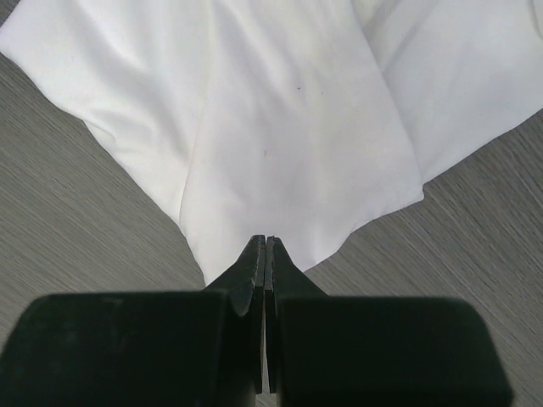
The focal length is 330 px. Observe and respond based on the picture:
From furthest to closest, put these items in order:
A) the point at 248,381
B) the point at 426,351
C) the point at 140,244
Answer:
1. the point at 140,244
2. the point at 248,381
3. the point at 426,351

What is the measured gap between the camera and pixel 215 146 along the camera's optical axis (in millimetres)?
171

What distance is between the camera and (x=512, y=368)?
0.247 m

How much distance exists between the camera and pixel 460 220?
20.8 cm

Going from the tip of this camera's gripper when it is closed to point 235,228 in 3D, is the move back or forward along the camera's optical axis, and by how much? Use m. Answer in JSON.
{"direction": "forward", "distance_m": 0.029}

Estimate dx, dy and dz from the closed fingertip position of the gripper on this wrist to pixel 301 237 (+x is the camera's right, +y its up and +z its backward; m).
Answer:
(0.019, -0.002, -0.040)

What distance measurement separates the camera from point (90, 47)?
16.2 cm

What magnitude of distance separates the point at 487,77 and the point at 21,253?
317 millimetres

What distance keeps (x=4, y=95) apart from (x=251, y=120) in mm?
153

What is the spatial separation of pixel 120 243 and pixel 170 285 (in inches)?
1.77

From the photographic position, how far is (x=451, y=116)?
0.180 m

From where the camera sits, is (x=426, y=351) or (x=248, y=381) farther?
(x=248, y=381)

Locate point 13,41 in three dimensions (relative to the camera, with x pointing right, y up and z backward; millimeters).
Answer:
(-129, 81, -164)

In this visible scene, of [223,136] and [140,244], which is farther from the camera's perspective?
[140,244]

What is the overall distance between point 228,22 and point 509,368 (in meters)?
0.304

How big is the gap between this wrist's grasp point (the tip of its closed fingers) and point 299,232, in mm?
42

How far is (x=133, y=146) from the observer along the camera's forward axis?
174 mm

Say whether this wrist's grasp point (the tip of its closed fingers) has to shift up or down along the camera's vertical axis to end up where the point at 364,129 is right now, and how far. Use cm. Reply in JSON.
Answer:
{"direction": "up", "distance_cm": 5.8}

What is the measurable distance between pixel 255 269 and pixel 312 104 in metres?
0.105

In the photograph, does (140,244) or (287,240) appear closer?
(287,240)

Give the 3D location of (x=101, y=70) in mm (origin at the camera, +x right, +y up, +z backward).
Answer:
(-85, 66, -164)

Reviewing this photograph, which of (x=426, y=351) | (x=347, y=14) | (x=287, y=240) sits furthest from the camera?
(x=287, y=240)

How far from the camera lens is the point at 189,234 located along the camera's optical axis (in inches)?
7.31

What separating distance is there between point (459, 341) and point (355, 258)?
7.70 inches

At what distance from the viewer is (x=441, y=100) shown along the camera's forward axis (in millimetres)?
177

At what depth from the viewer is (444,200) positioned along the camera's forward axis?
0.204 metres

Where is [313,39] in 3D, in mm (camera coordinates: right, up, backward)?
(20, 80, -161)
